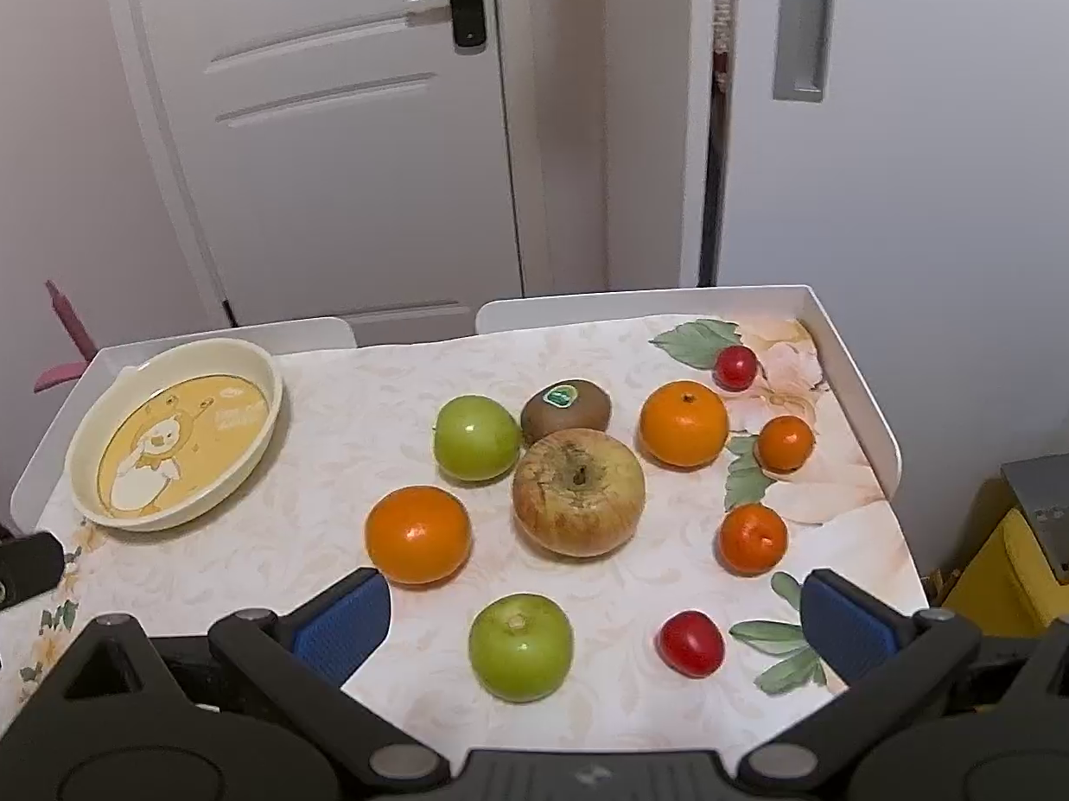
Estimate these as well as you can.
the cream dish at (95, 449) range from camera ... 418 millimetres
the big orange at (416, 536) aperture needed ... 62 millimetres
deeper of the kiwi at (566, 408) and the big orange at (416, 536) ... the kiwi
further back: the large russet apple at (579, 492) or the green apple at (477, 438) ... the green apple
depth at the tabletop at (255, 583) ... 357 millimetres
